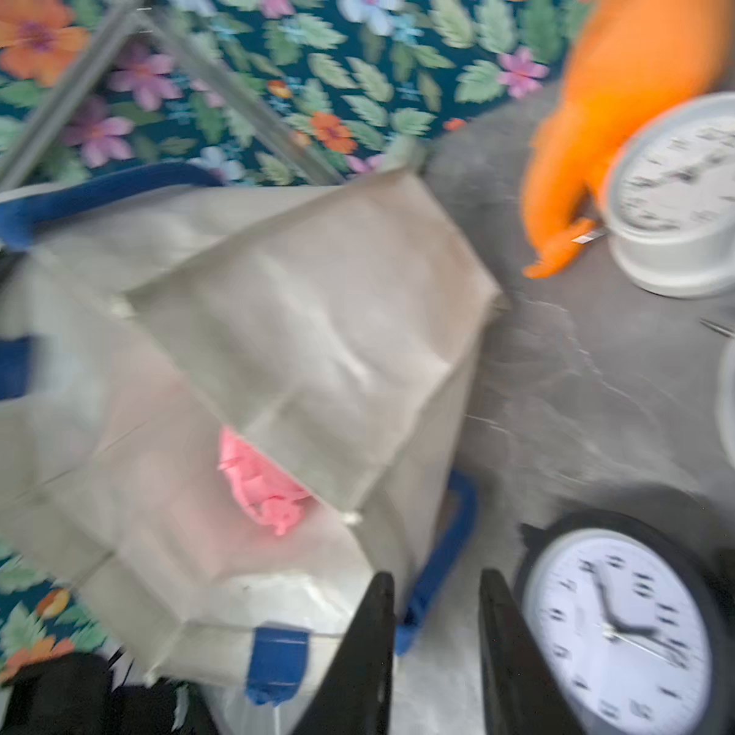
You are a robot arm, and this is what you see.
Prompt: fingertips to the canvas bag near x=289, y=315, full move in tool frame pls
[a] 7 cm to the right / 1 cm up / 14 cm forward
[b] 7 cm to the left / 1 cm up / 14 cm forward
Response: b

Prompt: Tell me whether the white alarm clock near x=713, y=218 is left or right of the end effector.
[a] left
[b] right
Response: b

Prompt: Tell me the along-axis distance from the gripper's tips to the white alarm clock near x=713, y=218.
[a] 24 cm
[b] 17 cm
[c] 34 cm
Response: b

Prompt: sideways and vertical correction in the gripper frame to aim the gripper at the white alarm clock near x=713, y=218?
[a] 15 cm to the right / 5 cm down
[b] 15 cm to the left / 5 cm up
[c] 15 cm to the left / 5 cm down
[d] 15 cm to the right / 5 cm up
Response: d

